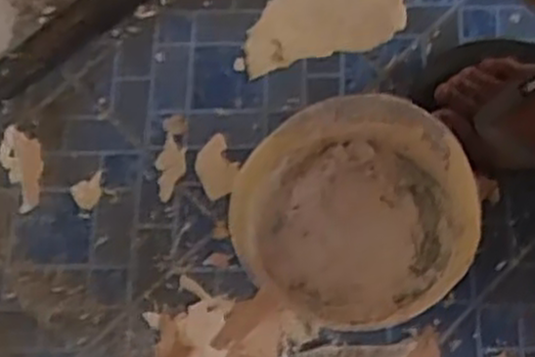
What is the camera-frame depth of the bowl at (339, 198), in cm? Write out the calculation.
Opposite edges: (228, 214), (482, 214)
True span across the view ≈ 20.3 cm
Span in the image = 482 − 228 = 254 px
Focal length ≈ 780 px
Distance = focal length × true span / span in the image = 780 × 20.3 / 254 = 62.3 cm
